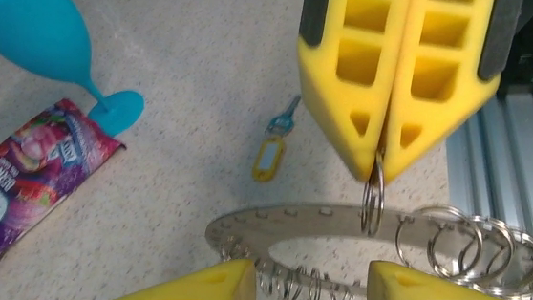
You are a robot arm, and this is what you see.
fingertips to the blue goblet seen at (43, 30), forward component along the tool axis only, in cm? Approximately 25.1 centimetres.
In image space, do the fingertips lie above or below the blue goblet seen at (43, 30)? The fingertips appear below the blue goblet seen at (43, 30) in the picture.
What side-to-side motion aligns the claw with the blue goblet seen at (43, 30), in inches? Probably 9.0 inches left.
